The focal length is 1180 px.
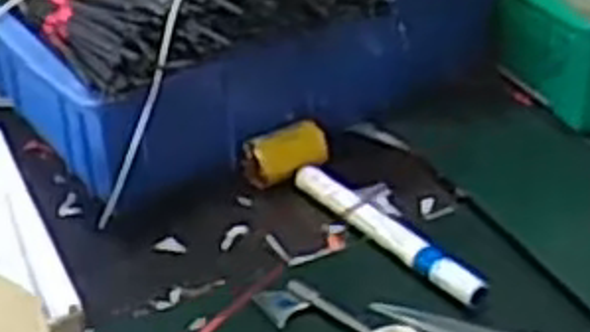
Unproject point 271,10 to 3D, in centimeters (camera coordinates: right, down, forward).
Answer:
(-1.3, -8.1, 62.9)

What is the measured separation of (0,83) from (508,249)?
35.4 cm

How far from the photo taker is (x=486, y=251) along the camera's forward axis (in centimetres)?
65.3

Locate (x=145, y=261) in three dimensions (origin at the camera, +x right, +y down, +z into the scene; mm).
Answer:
(-83, 53, 647)

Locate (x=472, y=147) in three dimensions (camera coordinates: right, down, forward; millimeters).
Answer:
(109, -11, 751)

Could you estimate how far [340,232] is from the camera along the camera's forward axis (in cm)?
66.0

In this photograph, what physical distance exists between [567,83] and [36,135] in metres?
0.330

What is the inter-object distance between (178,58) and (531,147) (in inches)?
9.17

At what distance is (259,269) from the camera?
635 millimetres

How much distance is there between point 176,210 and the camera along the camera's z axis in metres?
0.685

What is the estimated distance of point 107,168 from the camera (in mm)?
647

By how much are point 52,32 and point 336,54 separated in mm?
169

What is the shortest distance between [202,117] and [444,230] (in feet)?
0.497

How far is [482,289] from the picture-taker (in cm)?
59.6

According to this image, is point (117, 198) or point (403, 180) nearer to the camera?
point (117, 198)

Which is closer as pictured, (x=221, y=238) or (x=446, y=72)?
(x=221, y=238)

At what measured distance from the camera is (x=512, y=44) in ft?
2.681

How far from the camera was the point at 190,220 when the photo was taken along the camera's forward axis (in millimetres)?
679

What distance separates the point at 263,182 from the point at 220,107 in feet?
0.169

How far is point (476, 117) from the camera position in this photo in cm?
75.4
